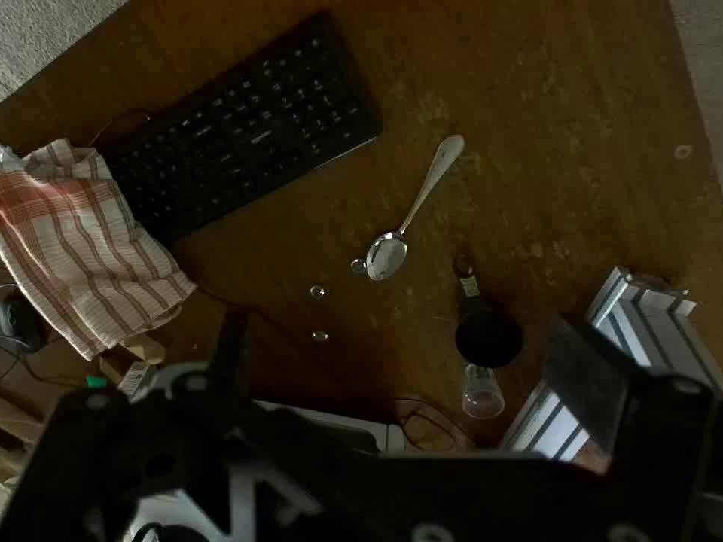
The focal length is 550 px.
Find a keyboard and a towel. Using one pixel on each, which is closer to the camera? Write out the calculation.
Keyboard: pixel (282, 115), depth ≈ 58.8 cm
Towel: pixel (101, 279), depth ≈ 69.6 cm
Depths: 58.8 < 69.6
Closer: keyboard
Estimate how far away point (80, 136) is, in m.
0.670
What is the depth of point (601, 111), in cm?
54.8
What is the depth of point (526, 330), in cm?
70.0
